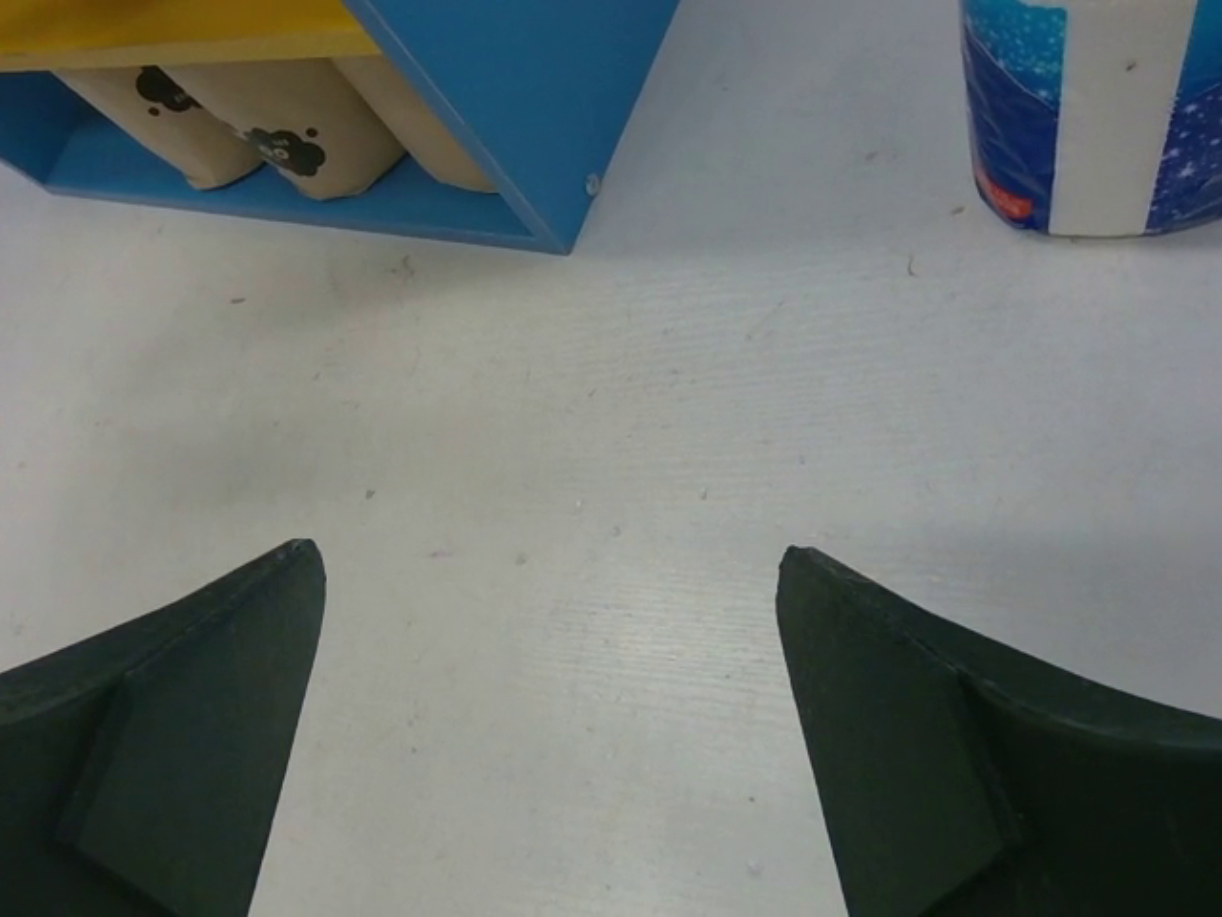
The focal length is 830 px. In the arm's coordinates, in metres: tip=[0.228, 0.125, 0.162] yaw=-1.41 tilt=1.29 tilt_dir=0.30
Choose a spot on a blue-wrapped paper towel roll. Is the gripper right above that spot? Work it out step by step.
Blue-wrapped paper towel roll: pixel (1146, 100)
Going straight down, the gripper lands at: (769, 673)
Offset right in the picture ≈ 0.137 m
Offset up in the picture ≈ 0.137 m
Picture right, in the arm's axes = (cos(yaw), sin(yaw)) = (cos(-1.41), sin(-1.41)) = (0.160, -0.987)
Picture up, in the arm's axes = (-sin(yaw), cos(yaw)) = (0.987, 0.160)
Move = offset right · picture right + offset up · picture up = 0.137 · (0.160, -0.987) + 0.137 · (0.987, 0.160) = (0.157, -0.113) m
New position = tip + move = (0.228, 0.125) + (0.157, -0.113) = (0.385, 0.012) m
Distance to move = √(0.157² + (-0.113)²) = 0.193 m
Lined up (within 0.02 m)? 0.193 ≥ 0.02, so no
